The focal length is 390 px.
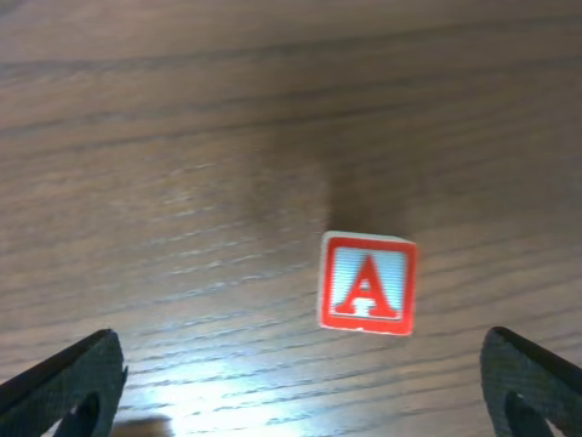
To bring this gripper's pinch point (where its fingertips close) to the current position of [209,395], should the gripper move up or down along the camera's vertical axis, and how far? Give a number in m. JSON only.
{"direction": "down", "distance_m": 0.037}

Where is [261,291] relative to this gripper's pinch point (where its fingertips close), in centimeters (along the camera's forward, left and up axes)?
(6.3, 1.3, 0.5)

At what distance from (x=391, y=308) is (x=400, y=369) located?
0.148 feet

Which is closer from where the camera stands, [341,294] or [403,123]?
[341,294]

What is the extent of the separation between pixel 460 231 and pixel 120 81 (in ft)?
0.486

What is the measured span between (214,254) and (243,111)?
0.058 m

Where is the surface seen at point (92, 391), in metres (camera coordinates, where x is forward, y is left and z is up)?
(0.083, 0.042, -0.037)

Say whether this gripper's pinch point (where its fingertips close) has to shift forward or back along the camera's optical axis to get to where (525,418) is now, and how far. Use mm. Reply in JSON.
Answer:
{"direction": "back", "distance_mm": 19}

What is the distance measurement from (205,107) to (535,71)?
0.130 m

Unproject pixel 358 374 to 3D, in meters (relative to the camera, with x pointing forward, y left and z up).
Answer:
(0.156, -0.027, -0.062)

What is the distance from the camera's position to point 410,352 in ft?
0.507

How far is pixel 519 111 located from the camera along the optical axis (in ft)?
0.494

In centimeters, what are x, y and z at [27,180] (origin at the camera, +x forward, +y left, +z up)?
(16.2, 10.9, 1.6)

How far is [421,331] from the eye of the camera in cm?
15.4

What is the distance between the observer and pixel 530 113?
0.150m

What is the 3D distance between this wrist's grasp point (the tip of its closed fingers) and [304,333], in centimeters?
6.3

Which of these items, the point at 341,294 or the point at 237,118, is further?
the point at 237,118

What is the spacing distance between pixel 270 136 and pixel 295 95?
0.019 metres

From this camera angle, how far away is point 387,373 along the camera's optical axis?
6.12 inches

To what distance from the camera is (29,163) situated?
0.162 meters

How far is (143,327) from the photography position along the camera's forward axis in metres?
0.161

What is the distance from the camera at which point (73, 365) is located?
0.251 feet

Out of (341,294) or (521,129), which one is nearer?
(341,294)

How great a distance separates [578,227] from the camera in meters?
0.150

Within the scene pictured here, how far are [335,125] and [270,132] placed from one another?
2.6cm
